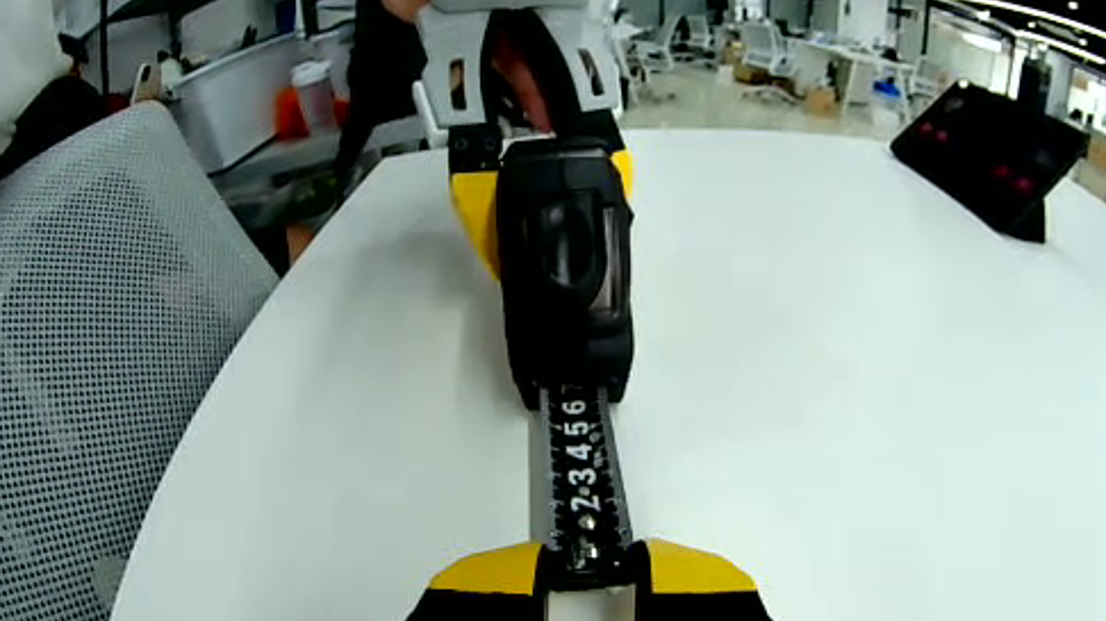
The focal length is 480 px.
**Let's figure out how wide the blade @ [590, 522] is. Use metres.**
Looks like 0.020 metres.

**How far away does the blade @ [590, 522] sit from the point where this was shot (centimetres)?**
Around 11.9 centimetres.

